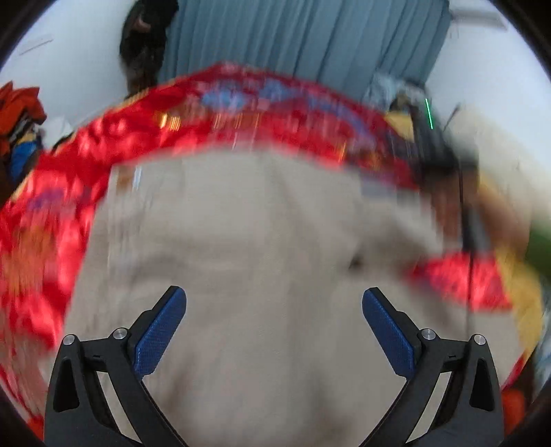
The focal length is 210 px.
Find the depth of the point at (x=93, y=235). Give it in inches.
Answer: 6.6 in
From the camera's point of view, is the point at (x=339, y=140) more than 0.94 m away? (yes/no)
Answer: No
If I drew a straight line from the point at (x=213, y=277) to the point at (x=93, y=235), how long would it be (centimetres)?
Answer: 14.4 cm
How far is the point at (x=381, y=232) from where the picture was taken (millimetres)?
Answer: 302 mm
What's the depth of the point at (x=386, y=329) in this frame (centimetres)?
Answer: 7.6 cm
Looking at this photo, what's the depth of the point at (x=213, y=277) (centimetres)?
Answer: 18.4 cm
